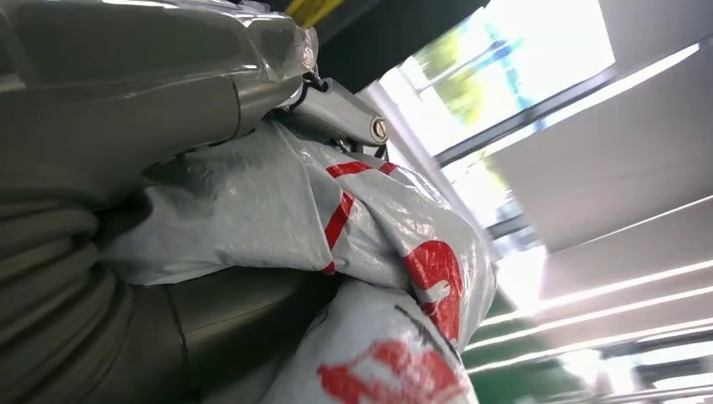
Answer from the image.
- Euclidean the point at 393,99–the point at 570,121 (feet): 4.6
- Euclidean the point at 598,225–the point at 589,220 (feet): 0.3
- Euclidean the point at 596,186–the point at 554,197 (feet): 1.1
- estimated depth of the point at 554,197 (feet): 10.4
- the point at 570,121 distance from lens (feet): 9.0
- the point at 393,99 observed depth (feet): 10.5
